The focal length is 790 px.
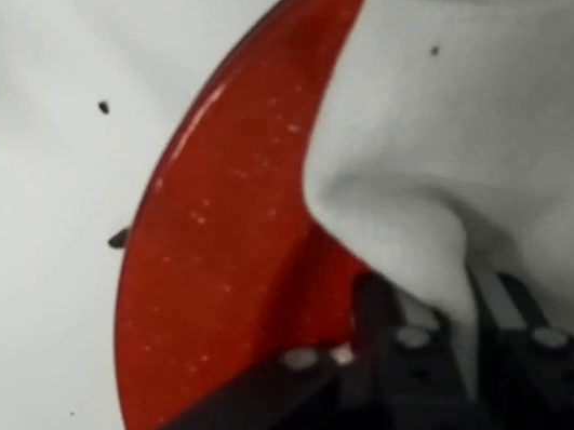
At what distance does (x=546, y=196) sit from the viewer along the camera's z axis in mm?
162

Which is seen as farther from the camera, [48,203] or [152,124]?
[48,203]

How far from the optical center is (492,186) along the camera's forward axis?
0.528 feet

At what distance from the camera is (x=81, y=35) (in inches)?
7.86

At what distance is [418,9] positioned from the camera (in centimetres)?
14.3

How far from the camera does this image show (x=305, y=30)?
5.99 inches

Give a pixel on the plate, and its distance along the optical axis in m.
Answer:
(199, 289), 0.180 m

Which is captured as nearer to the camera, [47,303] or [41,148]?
[41,148]

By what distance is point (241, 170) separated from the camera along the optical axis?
0.166 m

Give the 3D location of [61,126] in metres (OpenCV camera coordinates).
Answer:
(-0.061, -0.024, 0.215)

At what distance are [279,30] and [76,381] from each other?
0.157m

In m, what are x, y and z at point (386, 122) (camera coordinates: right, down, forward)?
(0.019, -0.018, 0.153)

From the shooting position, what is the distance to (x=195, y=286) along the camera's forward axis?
18.0cm

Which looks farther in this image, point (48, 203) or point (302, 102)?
point (48, 203)

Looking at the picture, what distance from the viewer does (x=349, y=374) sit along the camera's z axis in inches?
5.01

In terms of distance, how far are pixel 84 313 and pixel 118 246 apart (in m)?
0.031

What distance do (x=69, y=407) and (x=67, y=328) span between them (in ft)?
0.113

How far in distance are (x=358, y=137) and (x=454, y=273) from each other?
32 millimetres
